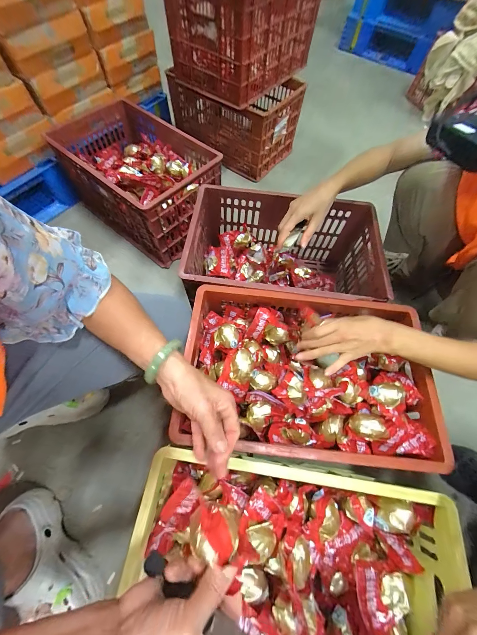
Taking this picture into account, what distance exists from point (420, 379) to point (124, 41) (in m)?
1.33

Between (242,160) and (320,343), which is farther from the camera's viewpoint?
(242,160)

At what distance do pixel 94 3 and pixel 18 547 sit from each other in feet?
4.29

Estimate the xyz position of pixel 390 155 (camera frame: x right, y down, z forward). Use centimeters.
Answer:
(30.6, -32.6, 49.2)

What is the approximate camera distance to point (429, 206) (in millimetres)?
562

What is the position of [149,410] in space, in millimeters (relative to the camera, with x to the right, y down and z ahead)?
(-232, 240, 631)

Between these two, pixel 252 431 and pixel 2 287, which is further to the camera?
pixel 252 431

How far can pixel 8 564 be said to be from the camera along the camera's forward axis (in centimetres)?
40.5

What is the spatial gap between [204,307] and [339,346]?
0.31 meters

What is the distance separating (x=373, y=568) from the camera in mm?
395

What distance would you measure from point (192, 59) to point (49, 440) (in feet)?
3.86

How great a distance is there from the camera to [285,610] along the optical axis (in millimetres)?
346

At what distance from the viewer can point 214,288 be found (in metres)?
0.52

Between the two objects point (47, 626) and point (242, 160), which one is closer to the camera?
point (47, 626)

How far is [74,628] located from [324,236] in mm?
848

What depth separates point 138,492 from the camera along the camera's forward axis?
547 mm

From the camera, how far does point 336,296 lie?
51.3 centimetres

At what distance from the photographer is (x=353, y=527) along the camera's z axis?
41.9 centimetres

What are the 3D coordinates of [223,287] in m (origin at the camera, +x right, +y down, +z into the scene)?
(-0.033, -0.064, 0.518)

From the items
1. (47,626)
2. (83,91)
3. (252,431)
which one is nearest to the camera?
(47,626)

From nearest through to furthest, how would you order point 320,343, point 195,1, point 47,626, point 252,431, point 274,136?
point 47,626, point 320,343, point 252,431, point 195,1, point 274,136

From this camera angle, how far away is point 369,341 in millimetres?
408

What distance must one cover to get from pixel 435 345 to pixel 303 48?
3.857ft
